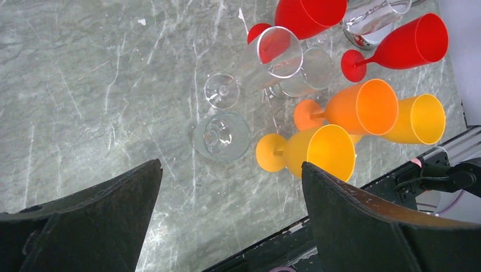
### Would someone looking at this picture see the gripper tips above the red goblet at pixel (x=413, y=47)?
No.

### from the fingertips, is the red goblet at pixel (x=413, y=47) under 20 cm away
No.

